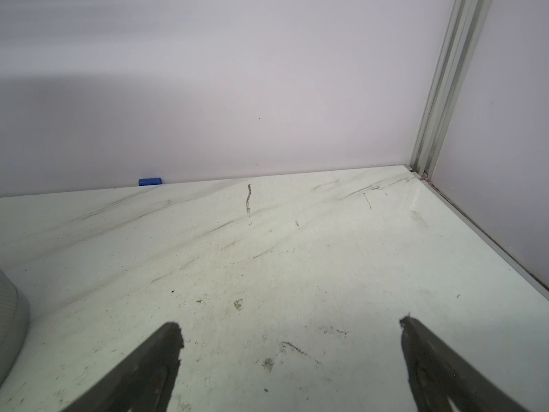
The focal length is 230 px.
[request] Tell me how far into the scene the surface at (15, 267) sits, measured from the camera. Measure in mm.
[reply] around 273 millimetres
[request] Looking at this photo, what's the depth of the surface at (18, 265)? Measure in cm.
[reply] around 27.4 centimetres
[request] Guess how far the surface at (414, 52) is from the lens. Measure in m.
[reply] around 0.338 metres
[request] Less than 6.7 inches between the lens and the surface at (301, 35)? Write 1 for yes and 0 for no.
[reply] 0
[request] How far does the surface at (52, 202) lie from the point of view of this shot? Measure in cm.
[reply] around 37.0 centimetres
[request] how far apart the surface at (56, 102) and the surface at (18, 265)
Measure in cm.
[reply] around 22.1 centimetres
